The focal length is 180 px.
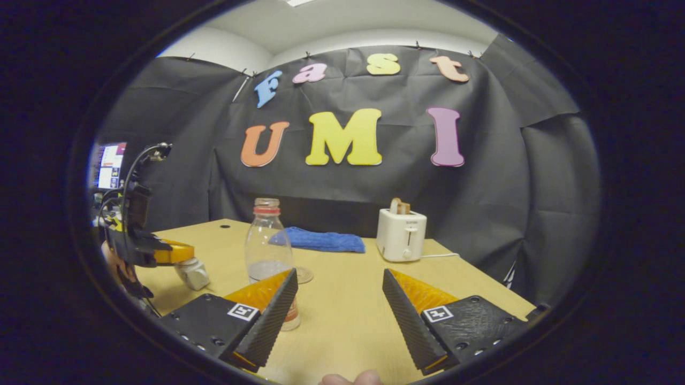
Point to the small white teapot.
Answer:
(193, 274)

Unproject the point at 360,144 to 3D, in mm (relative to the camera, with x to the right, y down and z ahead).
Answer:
(95, -336, 751)

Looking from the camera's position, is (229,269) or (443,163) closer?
(229,269)

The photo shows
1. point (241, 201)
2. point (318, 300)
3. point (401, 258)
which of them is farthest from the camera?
point (241, 201)

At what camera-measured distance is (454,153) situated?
0.625 metres

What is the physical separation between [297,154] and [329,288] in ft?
2.417

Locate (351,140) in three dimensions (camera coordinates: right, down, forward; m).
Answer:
(0.057, -0.358, 0.761)

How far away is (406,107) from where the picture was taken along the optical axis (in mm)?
672

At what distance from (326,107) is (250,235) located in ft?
2.901

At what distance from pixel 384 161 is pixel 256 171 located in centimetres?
69.9

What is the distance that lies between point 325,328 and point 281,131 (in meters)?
1.013

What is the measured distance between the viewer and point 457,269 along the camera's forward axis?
1.359 feet

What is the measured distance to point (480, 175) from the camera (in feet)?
1.948

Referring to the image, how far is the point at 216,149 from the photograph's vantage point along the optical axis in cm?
96.2

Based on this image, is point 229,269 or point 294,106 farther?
point 294,106

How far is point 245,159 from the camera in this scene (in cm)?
93.6

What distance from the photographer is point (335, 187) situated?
79.2cm

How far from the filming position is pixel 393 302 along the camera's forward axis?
10.6cm

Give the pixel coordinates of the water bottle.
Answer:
(267, 240)
